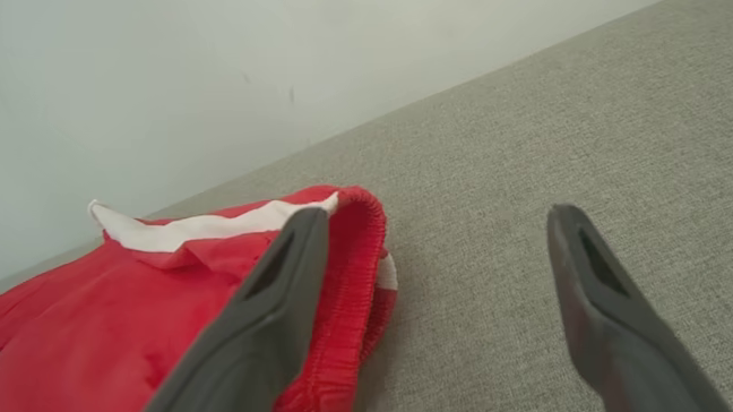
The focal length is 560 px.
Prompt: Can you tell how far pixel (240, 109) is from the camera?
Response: Looks like 59.4 centimeters.

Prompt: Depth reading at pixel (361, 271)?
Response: Estimated at 20.2 centimeters.

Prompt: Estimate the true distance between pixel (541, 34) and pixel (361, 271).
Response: My estimate is 42.6 centimeters.

